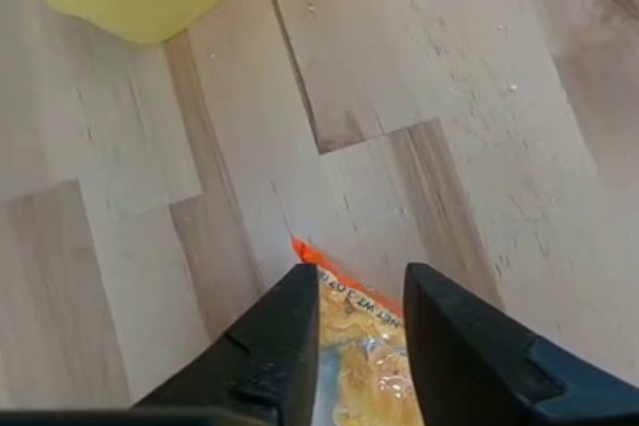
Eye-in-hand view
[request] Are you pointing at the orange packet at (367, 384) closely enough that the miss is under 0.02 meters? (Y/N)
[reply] N
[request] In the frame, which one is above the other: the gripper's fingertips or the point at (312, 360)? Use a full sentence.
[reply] In the frame, the gripper's fingertips are above the point at (312, 360).
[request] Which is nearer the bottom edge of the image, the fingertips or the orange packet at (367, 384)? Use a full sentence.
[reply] The orange packet at (367, 384) is nearer the bottom of the image than the fingertips.
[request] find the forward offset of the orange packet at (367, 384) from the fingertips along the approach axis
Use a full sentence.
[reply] Ignoring sideways offset, the orange packet at (367, 384) is ahead of the fingertips along the gripper's axis by 32 millimeters.
